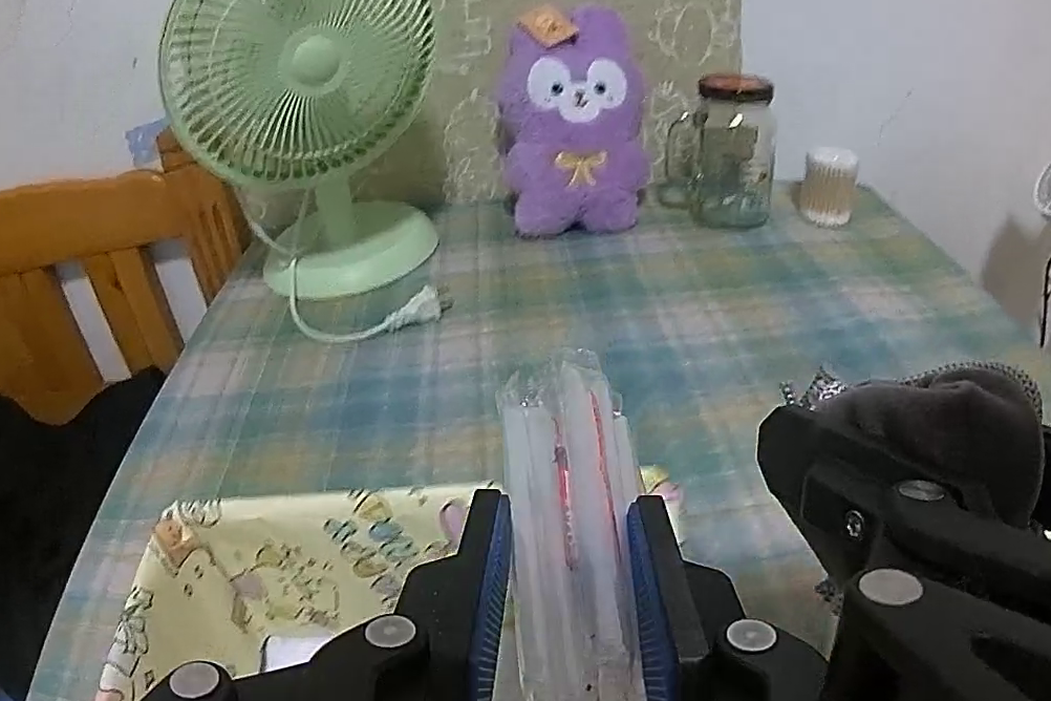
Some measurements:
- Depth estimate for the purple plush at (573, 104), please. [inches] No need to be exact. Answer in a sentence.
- From where the picture was taken, the purple plush at (573, 104) is about 22 inches away.
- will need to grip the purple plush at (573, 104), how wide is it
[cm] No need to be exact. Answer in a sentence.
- Edge to edge, the purple plush at (573, 104) spans 13 centimetres.
